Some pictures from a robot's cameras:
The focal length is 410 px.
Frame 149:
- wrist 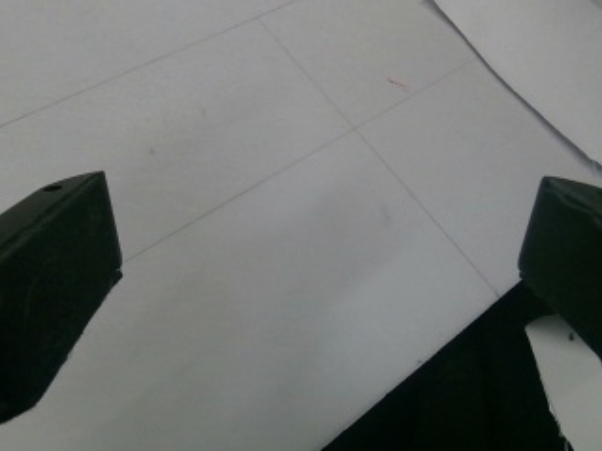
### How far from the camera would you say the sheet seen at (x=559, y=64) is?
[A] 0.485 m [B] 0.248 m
[B]

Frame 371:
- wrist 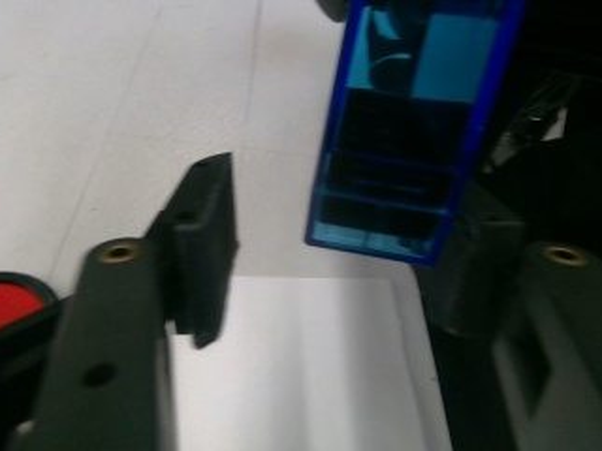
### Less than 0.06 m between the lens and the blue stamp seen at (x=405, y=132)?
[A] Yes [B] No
[B]

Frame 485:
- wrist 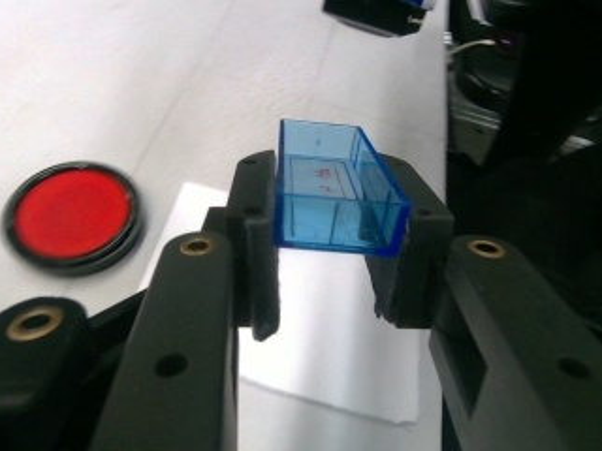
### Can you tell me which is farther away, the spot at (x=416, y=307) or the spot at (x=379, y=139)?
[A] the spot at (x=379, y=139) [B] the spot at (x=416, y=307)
[A]

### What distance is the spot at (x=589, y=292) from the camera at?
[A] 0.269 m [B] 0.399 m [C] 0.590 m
[A]

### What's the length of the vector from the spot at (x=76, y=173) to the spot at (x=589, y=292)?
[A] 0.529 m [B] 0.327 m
[B]

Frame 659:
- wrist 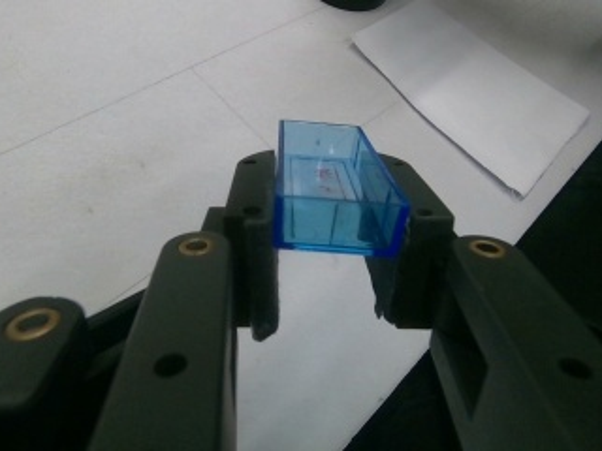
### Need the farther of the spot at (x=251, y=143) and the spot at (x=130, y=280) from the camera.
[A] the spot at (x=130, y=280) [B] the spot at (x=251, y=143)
[B]

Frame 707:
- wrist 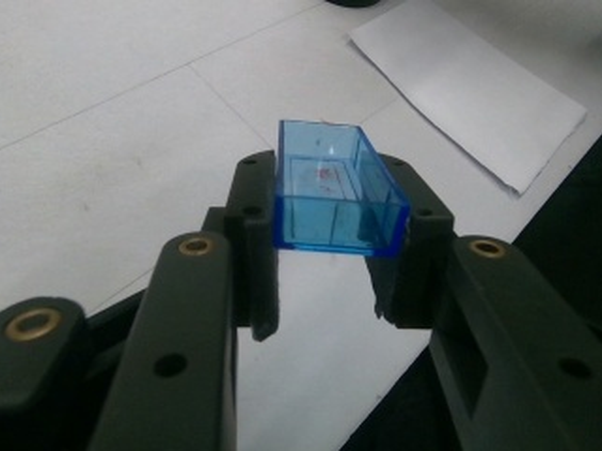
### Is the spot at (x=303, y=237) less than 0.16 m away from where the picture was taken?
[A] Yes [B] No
[A]

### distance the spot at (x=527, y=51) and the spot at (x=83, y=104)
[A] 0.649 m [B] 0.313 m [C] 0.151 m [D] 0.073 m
[B]

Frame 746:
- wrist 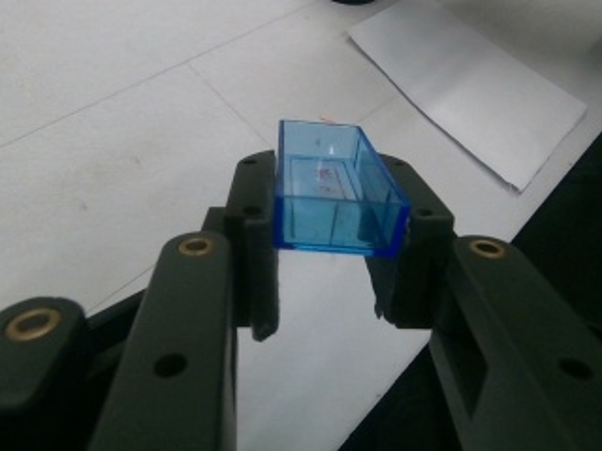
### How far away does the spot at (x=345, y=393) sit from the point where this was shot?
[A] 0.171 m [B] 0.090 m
[A]

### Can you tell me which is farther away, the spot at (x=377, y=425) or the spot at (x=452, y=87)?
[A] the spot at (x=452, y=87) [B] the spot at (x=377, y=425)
[A]

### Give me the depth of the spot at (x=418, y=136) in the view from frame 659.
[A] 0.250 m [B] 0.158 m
[A]

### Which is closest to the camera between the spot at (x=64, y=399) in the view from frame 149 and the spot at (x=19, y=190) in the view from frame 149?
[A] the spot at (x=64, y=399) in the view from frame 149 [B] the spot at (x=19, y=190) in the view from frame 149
[A]

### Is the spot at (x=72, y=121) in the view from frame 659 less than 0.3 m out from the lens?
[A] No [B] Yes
[B]

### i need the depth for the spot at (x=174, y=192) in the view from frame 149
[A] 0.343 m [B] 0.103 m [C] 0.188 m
[C]

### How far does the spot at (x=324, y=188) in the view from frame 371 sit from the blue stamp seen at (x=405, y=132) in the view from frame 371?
0.023 m.

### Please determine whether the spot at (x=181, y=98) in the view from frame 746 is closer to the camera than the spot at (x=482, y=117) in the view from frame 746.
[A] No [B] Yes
[B]

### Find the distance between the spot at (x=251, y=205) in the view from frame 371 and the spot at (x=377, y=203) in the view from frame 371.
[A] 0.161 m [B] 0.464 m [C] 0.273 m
[A]

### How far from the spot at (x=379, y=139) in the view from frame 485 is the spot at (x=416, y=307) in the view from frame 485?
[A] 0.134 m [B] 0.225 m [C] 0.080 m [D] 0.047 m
[B]

